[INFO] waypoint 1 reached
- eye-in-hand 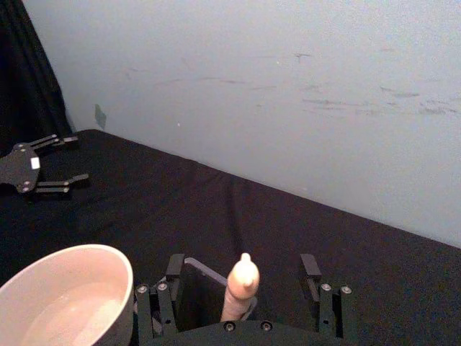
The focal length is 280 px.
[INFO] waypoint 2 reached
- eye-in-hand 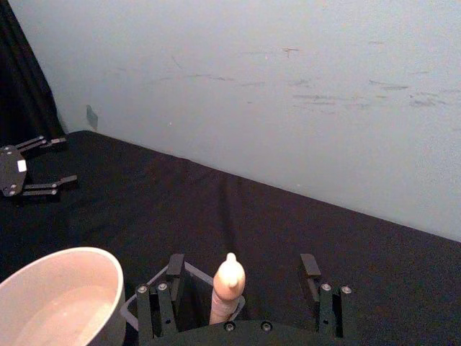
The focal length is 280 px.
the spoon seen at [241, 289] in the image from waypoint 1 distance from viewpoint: 150 mm
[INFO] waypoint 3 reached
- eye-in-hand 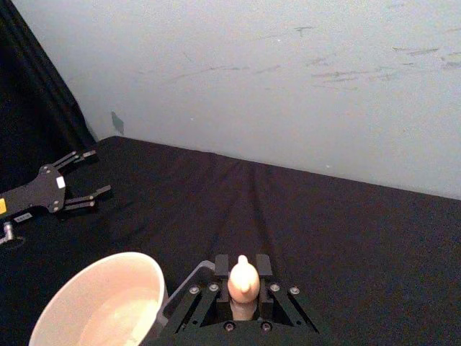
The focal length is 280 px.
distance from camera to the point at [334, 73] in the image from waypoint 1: 354 mm
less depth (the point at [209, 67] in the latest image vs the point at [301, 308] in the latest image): the point at [301, 308] in the latest image
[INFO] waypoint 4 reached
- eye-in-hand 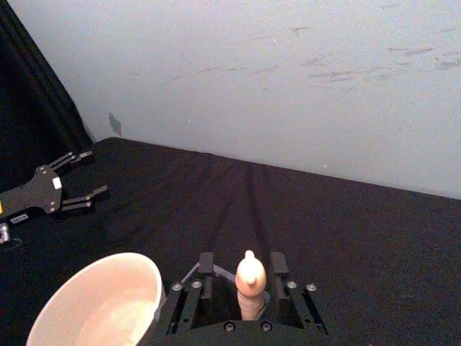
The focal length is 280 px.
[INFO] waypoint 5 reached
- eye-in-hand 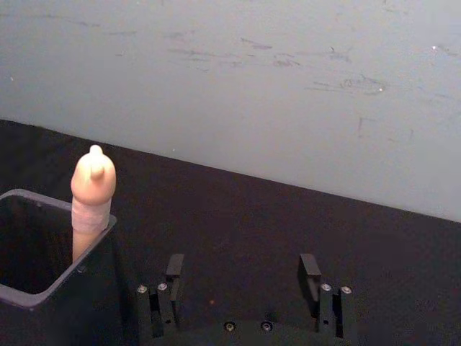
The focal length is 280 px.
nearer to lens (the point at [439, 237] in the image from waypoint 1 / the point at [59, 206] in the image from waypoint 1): the point at [439, 237] in the image from waypoint 1
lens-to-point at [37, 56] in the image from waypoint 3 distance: 823 mm
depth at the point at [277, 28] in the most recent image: 329 mm
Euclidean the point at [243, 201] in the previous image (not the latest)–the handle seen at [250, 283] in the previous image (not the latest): 309 mm
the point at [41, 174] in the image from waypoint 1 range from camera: 354 mm
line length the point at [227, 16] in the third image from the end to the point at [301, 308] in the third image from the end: 399 mm
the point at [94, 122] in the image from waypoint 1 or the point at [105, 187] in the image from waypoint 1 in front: the point at [105, 187] in the image from waypoint 1
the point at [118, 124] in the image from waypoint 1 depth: 756 mm
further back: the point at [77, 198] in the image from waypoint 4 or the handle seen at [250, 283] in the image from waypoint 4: the point at [77, 198] in the image from waypoint 4
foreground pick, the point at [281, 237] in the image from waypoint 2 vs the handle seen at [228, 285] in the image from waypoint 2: the handle seen at [228, 285] in the image from waypoint 2
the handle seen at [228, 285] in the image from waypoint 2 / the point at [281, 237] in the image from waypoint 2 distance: 246 mm
